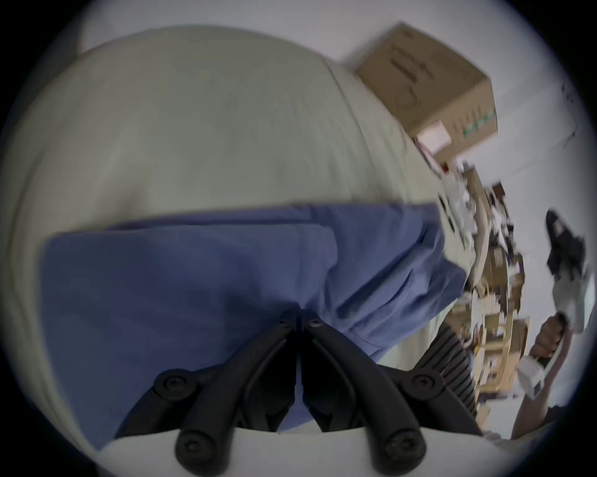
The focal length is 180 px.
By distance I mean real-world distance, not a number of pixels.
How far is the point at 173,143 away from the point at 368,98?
50.2cm

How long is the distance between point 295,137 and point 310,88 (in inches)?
5.93

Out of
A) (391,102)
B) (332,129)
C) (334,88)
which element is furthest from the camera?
(391,102)

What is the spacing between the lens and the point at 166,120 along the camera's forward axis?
0.328 feet

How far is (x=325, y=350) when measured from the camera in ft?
0.23

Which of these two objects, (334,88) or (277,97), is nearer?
(277,97)

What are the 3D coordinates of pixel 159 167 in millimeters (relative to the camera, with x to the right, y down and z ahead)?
(-99, -51, 94)

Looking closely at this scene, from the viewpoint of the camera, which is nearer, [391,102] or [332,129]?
[332,129]

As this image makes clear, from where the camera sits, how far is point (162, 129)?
0.320 feet

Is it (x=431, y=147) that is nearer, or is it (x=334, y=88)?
(x=334, y=88)

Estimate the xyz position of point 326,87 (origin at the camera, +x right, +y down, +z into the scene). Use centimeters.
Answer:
(5.4, -29.3, 25.4)

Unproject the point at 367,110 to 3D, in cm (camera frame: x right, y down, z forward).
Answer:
(15.3, -28.9, 30.7)

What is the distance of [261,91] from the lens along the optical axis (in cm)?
16.2

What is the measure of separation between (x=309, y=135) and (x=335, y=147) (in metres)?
0.04

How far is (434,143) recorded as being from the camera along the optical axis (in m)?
0.60

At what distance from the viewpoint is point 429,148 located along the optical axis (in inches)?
25.26

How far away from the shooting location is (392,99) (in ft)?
1.79

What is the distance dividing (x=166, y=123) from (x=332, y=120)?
20.5 cm

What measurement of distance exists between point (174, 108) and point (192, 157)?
68 millimetres

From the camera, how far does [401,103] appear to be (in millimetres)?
521

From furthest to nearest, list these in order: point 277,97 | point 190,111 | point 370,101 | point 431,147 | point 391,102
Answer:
point 431,147 → point 391,102 → point 370,101 → point 277,97 → point 190,111

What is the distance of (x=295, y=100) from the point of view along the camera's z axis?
0.19 m
